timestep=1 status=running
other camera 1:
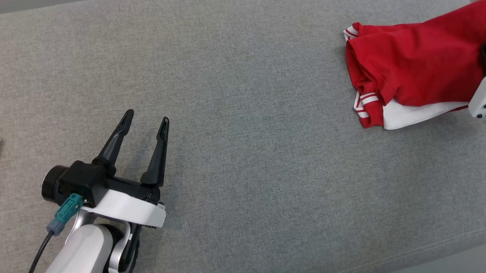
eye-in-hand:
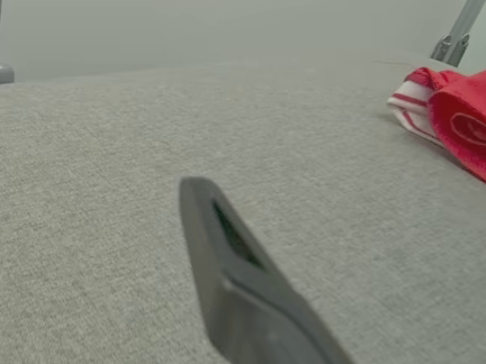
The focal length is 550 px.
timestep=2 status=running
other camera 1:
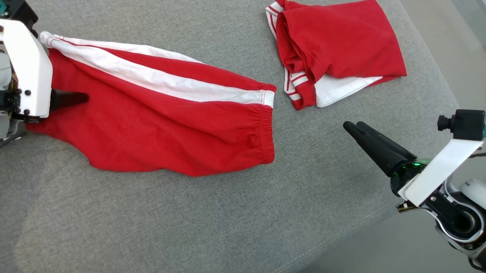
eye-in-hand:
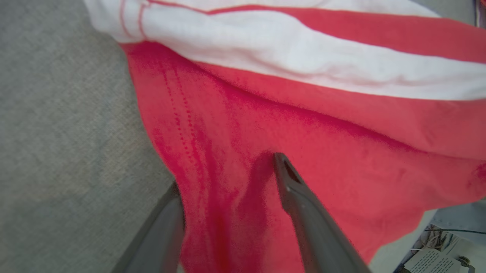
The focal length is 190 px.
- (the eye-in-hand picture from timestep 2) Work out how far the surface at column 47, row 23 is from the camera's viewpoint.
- That's 7.7 centimeters.
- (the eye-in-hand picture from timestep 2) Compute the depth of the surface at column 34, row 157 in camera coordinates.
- It's roughly 7.9 centimeters from the lens.
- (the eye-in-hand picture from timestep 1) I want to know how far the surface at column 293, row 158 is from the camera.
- It's 33.0 centimeters away.
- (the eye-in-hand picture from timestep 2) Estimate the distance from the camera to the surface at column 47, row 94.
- 7.9 centimeters or so.
